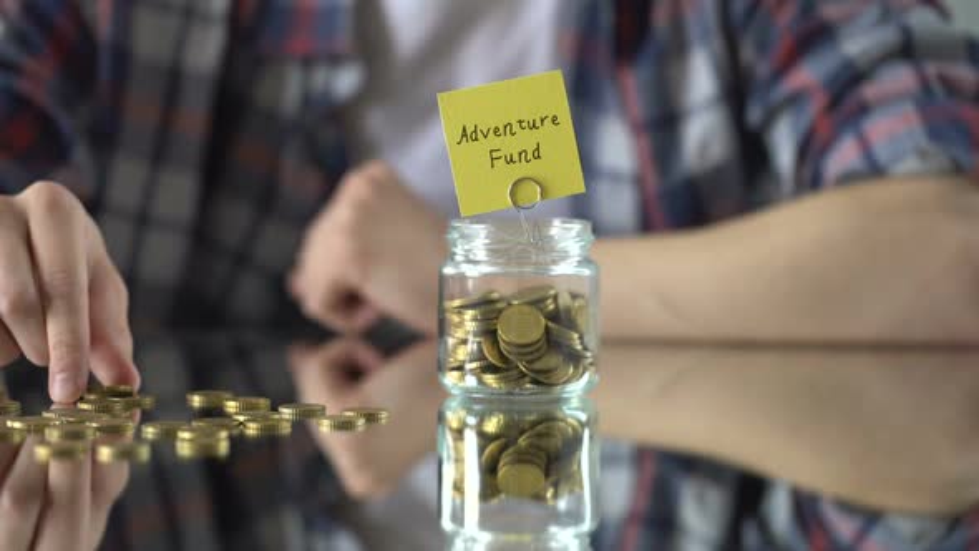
Can you tell me whether the yellow sticky note near (x=510, y=141) or pixel (x=857, y=229) is closer to the camera? Answer: Looks like the yellow sticky note near (x=510, y=141).
What's the depth of the glass jar near (x=518, y=307) in this frame? Answer: Roughly 27.5 inches from the viewpoint.
Give the depth of pixel (x=837, y=213) relative to the camera. Answer: 39.0 inches or so.
From where this photo was taken, how far away is pixel (x=67, y=472)? Answer: Roughly 23.3 inches.
Please tell me the depth of pixel (x=906, y=140) as seen from the camera. Answer: 40.3 inches, roughly.
Q: distance between the glass jar near (x=518, y=307) and the yellow sticky note near (x=510, y=141)? Answer: Somewhere around 2.6 inches.
